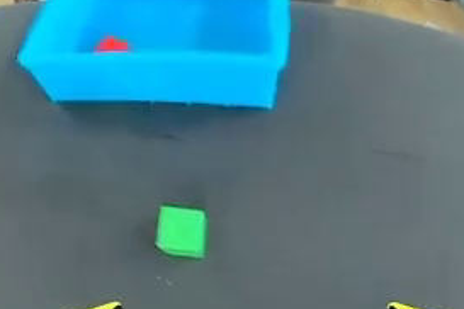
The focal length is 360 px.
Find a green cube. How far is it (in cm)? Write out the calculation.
Pixel: (182, 228)
Edge pixels: (179, 254), (184, 207)
Size in pixels = √((184 - 179)² + (254 - 207)²) = 47 px
Actual size ≈ 3.3 cm
Depth = focal length · actual size / size in pixels = 360 · 3.3 / 47 = 25.3 cm
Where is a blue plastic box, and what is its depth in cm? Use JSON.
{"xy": [198, 9], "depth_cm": 34.6}
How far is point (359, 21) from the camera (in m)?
0.36
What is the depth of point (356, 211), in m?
0.28
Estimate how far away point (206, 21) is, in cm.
34.1
